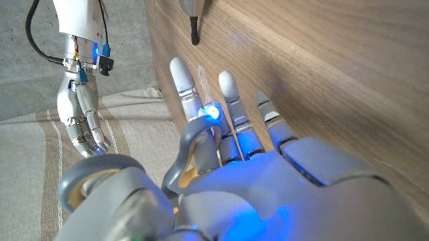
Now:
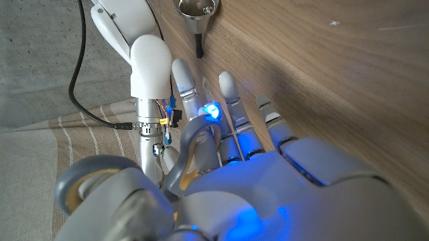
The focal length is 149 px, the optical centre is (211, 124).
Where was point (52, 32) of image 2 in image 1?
[37, 18]
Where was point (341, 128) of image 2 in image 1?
[345, 107]
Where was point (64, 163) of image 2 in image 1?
[53, 157]
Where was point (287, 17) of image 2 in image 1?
out of view
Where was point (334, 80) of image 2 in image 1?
[339, 56]
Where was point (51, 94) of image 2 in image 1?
[38, 85]
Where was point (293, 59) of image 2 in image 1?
[295, 37]
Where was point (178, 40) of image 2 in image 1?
[173, 28]
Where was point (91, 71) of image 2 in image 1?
hidden
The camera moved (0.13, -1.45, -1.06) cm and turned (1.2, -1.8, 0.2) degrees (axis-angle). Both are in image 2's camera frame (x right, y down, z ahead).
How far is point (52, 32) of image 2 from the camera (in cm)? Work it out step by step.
In image 1: (37, 18)
Lens distortion: small, but non-square pixels can throw off triangulation
Estimated depth ≈ 66.1 cm
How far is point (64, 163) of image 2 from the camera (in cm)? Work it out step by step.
In image 1: (53, 157)
Lens distortion: small
Without the rotation = (53, 157) rotated by (-1.2, 1.8, -0.2) degrees = (62, 160)
Disparity in y = 160 - 163 = -3 px, too small to triangulate
Estimated depth ≈ 70.8 cm
